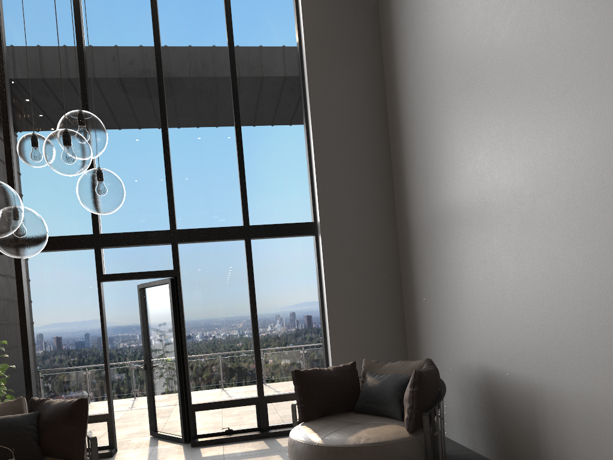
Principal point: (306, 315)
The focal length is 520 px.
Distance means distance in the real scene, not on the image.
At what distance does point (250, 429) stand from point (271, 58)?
14.8ft

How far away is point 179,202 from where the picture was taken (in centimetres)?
624

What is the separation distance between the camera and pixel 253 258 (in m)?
6.38

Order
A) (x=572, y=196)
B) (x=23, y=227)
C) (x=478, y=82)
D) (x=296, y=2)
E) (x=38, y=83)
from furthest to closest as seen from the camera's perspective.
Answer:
1. (x=296, y=2)
2. (x=38, y=83)
3. (x=478, y=82)
4. (x=572, y=196)
5. (x=23, y=227)

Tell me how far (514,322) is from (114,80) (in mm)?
5199

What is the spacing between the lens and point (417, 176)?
565cm

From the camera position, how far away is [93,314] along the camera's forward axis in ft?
19.9

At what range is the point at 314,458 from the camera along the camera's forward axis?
4.19 meters

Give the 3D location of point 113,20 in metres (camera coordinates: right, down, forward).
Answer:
(-2.26, -3.44, 6.13)

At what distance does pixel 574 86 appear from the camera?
3180 mm

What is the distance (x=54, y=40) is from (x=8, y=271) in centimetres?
270

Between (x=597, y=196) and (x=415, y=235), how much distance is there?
282 cm

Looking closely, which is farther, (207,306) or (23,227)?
(207,306)

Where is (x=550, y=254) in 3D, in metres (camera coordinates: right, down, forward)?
(1.65, -0.41, 3.54)

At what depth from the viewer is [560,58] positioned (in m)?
3.28

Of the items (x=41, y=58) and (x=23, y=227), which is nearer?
(x=23, y=227)

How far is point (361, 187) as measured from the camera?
6331 mm

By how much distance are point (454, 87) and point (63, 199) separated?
14.4 feet

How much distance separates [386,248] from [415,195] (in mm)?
829

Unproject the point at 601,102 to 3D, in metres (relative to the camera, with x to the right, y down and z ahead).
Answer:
(1.68, -1.21, 2.97)

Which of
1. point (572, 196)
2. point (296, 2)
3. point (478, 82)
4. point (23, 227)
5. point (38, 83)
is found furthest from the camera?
point (296, 2)

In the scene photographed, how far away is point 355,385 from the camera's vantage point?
5.22 m

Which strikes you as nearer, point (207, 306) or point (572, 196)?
point (572, 196)
